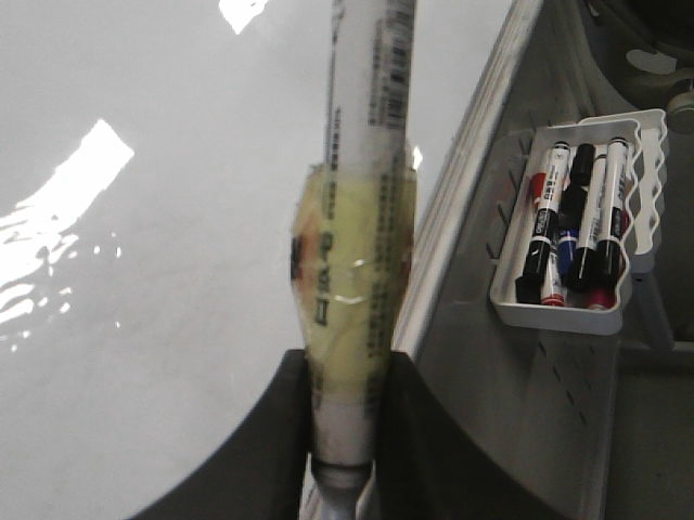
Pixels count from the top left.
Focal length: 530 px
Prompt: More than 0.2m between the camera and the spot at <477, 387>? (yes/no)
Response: yes

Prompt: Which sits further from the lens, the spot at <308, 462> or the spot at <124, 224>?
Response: the spot at <124, 224>

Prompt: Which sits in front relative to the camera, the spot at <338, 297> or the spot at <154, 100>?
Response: the spot at <338, 297>

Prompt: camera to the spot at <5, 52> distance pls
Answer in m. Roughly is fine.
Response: 0.23m

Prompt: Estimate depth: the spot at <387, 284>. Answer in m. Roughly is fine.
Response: 0.09m

